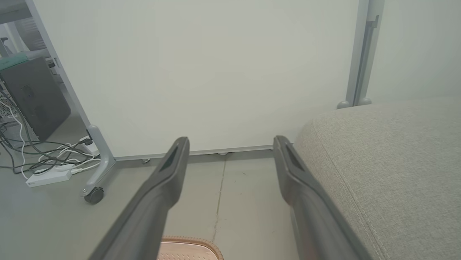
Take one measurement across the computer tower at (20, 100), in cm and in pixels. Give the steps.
Real size: about 45.3 cm
Opposite edges: (4, 69), (42, 140)
Size in the image = sqrt((42 - 4)^2 + (140 - 69)^2) = 81 px
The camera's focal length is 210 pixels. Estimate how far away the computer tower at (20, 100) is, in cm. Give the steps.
Distance = focal length * real size / size in the image = 210 * 45.3 / 81 = 117.4 cm
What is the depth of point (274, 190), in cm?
72.4
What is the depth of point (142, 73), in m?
0.696
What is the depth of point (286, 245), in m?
0.557
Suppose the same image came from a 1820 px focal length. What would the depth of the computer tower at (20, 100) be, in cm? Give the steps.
Distance = focal length * real size / size in the image = 1820 * 45.3 / 81 = 1017.9 cm
